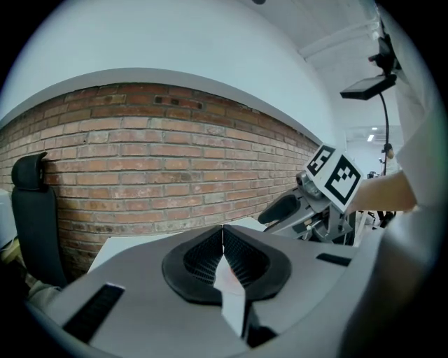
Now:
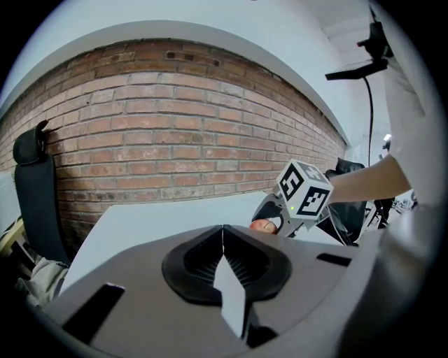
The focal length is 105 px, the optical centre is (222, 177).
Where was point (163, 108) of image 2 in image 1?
[154, 151]
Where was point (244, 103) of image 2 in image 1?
[226, 141]
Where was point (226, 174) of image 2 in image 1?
[214, 205]
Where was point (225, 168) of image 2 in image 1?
[213, 200]
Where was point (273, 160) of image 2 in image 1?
[257, 187]
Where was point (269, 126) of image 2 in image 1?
[251, 158]
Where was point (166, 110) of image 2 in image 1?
[157, 153]
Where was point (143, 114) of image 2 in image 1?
[136, 157]
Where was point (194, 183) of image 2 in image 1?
[185, 216]
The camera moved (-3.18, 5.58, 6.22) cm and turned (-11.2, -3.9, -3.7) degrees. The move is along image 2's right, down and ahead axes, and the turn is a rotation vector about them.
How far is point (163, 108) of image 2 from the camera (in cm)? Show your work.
In image 1: (154, 151)
Lens distortion: too large to triangulate
Estimated depth ≈ 32.4 cm
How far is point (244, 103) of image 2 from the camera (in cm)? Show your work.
In image 1: (226, 141)
Lens distortion: too large to triangulate
Estimated depth ≈ 43.5 cm
